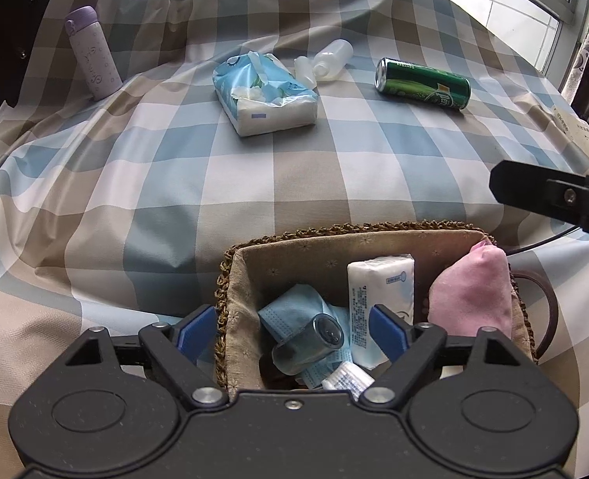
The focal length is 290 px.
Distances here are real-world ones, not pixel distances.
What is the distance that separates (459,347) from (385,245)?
5.39 inches

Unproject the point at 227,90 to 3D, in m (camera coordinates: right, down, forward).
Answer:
(-0.073, -0.161, 0.281)

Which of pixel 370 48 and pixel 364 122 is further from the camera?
pixel 370 48

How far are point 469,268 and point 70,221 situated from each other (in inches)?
13.21

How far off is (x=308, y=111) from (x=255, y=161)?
82mm

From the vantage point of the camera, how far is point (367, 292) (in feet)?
0.614

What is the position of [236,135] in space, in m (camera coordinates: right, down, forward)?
(-0.060, -0.107, 0.285)

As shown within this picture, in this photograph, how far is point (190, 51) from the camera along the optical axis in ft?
1.476

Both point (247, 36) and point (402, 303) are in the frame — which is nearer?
point (402, 303)

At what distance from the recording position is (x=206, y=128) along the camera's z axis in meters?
0.296

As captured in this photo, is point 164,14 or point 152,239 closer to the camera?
point 152,239

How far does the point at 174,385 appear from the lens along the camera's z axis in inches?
2.51

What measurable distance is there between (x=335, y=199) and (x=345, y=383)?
0.145 m

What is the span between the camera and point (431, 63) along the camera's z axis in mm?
472

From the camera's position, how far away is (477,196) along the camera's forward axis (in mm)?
258

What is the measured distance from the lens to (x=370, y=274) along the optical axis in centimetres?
18.7

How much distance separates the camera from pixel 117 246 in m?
0.208

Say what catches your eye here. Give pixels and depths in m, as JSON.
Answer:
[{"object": "checked cloth", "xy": [331, 174], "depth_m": 0.256}, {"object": "white tissue pack", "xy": [382, 295], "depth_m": 0.185}, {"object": "blue face mask", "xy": [292, 310], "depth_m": 0.197}, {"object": "lilac flask", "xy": [93, 54], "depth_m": 0.328}, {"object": "green can", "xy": [422, 84], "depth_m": 0.336}, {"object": "opened tissue packet", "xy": [265, 94], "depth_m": 0.268}]
